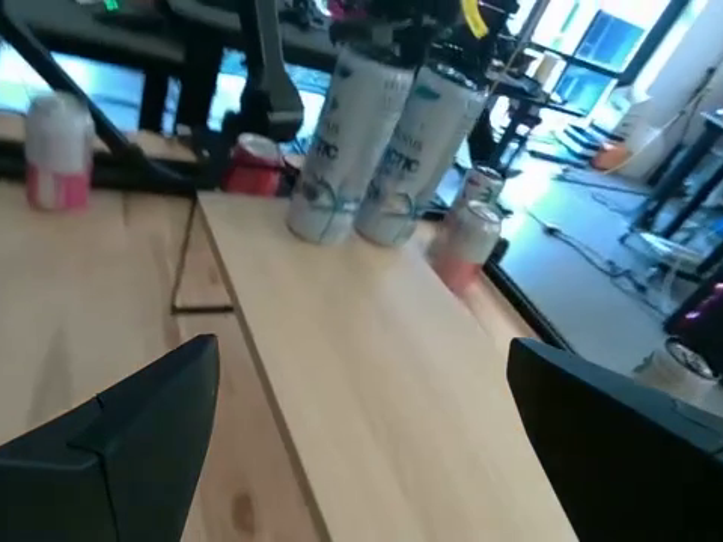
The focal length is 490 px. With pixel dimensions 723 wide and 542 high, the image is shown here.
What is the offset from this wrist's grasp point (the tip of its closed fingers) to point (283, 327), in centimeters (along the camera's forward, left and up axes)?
(21.6, 5.6, -2.0)

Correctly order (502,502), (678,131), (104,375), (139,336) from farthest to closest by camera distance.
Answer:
1. (678,131)
2. (139,336)
3. (104,375)
4. (502,502)

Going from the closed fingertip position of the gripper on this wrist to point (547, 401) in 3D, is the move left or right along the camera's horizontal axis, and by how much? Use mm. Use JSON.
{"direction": "right", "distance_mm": 31}

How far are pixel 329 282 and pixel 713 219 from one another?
4.63m

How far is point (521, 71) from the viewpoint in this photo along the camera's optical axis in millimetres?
3224

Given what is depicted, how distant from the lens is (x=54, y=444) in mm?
58

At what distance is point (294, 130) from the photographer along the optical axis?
0.65 metres

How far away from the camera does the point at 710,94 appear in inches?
177.45

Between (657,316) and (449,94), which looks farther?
(657,316)

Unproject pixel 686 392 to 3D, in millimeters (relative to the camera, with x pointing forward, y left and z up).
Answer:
(477, -305, -114)

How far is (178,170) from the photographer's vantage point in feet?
2.21

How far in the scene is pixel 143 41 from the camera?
35.54 inches

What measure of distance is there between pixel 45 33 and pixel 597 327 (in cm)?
267.6

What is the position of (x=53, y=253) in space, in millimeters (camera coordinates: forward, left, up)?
(490, 324, 18)

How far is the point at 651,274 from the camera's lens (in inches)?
139.64

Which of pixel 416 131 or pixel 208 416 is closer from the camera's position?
pixel 208 416

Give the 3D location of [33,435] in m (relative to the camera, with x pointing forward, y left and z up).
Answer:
(0.060, 0.043, -0.021)

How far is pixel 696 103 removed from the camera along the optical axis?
14.945 feet

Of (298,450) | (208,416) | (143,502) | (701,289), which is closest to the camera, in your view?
(143,502)

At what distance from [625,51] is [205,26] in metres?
4.74

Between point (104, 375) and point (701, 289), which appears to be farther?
point (701, 289)

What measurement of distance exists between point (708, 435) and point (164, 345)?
0.46 m

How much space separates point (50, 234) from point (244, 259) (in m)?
0.29

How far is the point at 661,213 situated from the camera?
4284 mm

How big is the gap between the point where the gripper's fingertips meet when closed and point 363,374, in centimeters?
21.6

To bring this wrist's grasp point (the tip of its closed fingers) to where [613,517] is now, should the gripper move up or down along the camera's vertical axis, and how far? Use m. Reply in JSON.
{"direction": "down", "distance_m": 0.020}

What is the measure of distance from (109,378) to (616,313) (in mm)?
2989
